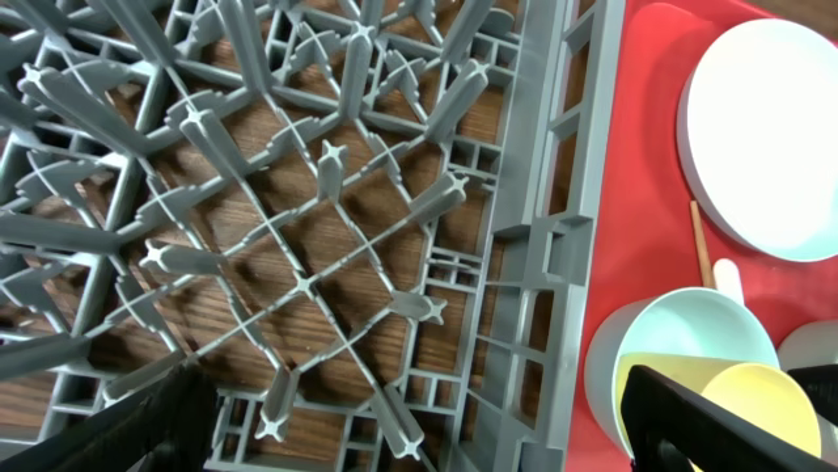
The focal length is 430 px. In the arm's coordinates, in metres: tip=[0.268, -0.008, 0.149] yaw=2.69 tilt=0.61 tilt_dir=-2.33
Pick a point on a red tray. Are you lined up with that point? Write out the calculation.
Red tray: pixel (644, 247)
Spot straight below the gripper: (364, 330)
Offset right in the image ≈ 0.197 m
Offset up in the image ≈ 0.054 m
Image right, in the arm's axes = (cos(yaw), sin(yaw)) = (cos(2.69), sin(2.69)) = (-0.900, 0.436)
Image up, in the arm's axes = (-sin(yaw), cos(yaw)) = (-0.436, -0.900)
Move = offset right · image right + offset up · image up = 0.197 · (-0.900, 0.436) + 0.054 · (-0.436, -0.900) = (-0.201, 0.037) m
New position = tip + move = (0.268, -0.008) + (-0.201, 0.037) = (0.067, 0.029) m
Distance to move = √((-0.201)² + 0.037²) = 0.204 m
Lined up (within 0.02 m)? 0.204 ≥ 0.02, so no
